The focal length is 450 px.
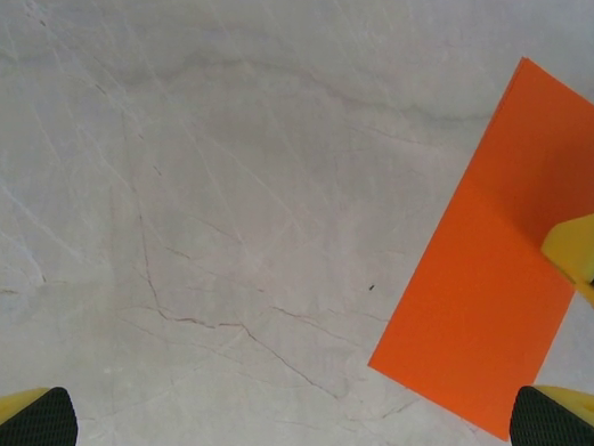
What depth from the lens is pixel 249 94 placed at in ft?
0.664

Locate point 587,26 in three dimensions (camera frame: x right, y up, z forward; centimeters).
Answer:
(17.1, 11.5, 27.0)

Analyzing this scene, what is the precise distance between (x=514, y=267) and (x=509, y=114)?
84 mm

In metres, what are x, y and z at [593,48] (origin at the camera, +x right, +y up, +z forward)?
(0.176, 0.103, 0.271)

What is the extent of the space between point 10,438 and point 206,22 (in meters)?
0.177

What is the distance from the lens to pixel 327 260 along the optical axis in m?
0.211

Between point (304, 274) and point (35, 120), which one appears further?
point (304, 274)

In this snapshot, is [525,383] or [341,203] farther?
[525,383]

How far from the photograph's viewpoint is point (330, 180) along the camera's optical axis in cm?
21.3

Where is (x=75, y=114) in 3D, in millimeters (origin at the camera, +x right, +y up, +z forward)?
(-89, 44, 179)

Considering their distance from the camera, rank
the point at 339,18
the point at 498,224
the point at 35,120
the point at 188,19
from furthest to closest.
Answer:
1. the point at 498,224
2. the point at 339,18
3. the point at 188,19
4. the point at 35,120

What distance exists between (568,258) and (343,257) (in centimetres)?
9.8

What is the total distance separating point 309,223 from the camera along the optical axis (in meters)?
0.209

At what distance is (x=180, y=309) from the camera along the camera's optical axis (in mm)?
189

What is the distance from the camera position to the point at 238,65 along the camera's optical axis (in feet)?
0.661

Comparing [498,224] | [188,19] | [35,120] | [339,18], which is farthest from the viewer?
[498,224]

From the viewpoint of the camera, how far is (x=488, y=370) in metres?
0.238

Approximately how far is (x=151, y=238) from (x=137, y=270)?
0.57 inches

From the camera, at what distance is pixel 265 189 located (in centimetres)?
20.3

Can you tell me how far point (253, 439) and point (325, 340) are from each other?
55mm

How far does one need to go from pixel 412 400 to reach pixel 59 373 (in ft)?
0.538

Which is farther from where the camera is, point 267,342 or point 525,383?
point 525,383

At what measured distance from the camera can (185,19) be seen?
0.195 m
